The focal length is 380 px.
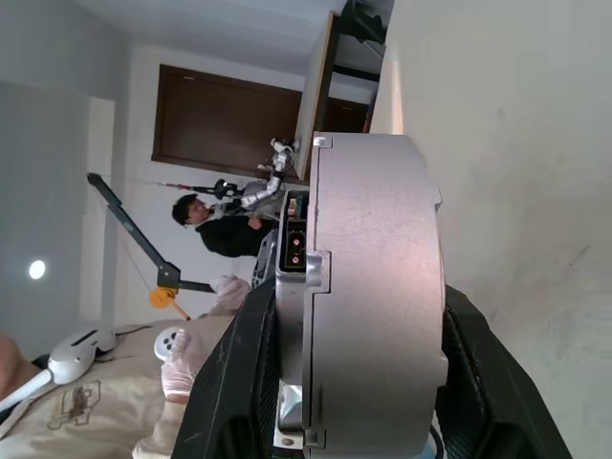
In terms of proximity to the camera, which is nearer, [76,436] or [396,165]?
[396,165]

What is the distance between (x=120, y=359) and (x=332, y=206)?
95.0cm

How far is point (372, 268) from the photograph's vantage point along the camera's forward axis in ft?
0.23

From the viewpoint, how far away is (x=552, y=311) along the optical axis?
0.678 feet

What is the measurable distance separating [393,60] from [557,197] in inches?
19.17

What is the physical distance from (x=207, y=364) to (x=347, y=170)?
0.164ft

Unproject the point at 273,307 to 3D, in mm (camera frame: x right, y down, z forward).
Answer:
(-6, 17, 83)

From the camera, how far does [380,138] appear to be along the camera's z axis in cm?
9.4

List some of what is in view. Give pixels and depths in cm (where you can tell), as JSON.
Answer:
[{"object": "person", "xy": [225, 229]}, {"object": "housing", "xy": [375, 287], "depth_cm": 7.0}, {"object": "small connector", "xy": [295, 249], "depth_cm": 8.6}]

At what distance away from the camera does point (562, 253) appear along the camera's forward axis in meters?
0.21

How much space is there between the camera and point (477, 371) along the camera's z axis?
0.215 ft

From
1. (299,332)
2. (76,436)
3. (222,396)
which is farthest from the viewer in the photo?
(76,436)

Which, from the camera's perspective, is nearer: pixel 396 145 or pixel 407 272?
pixel 407 272

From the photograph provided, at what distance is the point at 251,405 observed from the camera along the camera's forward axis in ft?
0.20

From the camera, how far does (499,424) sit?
59 mm

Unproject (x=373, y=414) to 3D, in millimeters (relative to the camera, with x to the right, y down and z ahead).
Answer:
(14, 35, 70)

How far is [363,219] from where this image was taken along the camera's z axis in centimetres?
7.6

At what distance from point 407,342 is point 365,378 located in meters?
0.01
